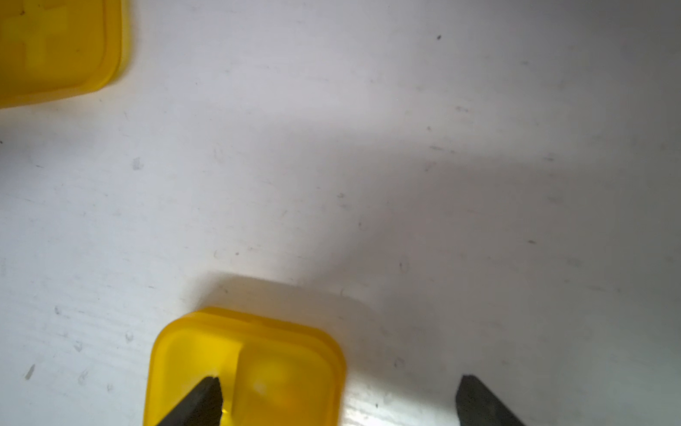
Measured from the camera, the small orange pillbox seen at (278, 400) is 3.8 in away.
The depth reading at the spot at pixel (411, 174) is 4.2 in.
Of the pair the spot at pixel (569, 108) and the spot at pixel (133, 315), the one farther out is the spot at pixel (133, 315).
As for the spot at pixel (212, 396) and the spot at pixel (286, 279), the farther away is the spot at pixel (286, 279).
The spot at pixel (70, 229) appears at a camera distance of 5.0 in.
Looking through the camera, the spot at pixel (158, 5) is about 4.8 in away.
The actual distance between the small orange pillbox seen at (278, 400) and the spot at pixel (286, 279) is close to 1.5 in.
